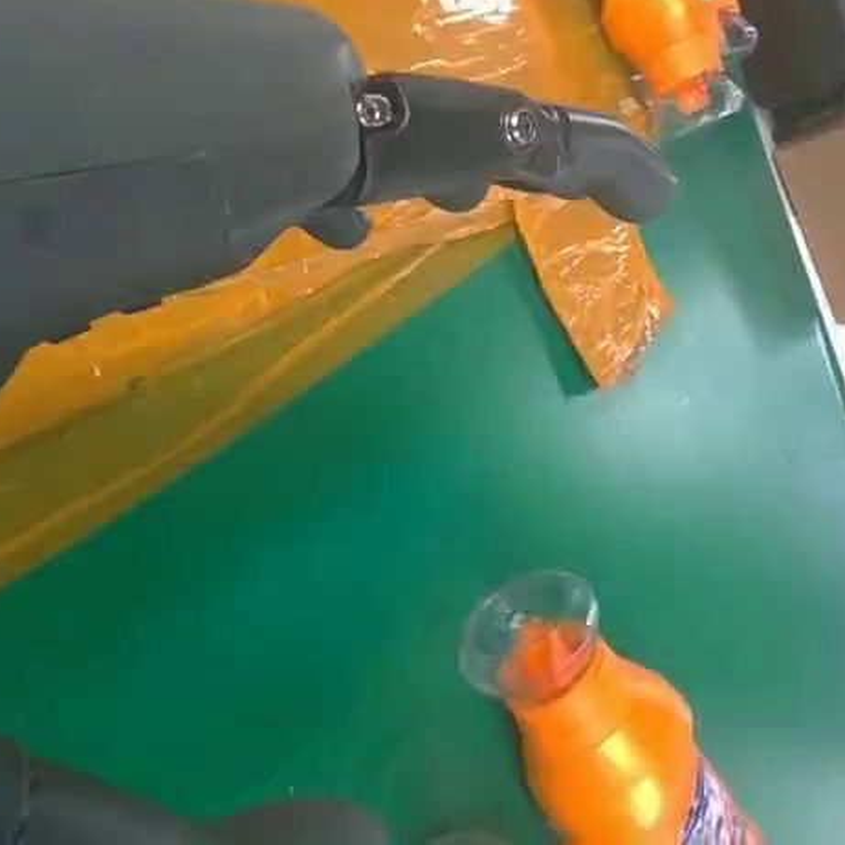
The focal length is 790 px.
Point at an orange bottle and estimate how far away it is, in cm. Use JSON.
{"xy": [658, 0], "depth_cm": 50.0}
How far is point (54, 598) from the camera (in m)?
0.216
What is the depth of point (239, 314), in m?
0.274
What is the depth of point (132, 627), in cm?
23.1
